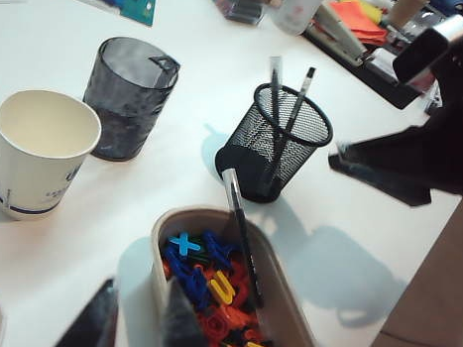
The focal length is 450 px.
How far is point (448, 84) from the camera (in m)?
0.342
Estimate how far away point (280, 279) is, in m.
0.358
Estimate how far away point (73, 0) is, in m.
0.643
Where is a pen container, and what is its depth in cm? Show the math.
Pixel: (273, 141)
Opposite edges: (243, 118), (299, 168)
Size in pixels = √((299 - 243)² + (168 - 118)²) = 75 px
Actual size ≈ 7.6 cm
Depth = focal length × actual size / size in pixels = 450 × 7.6 / 75 = 45.6 cm
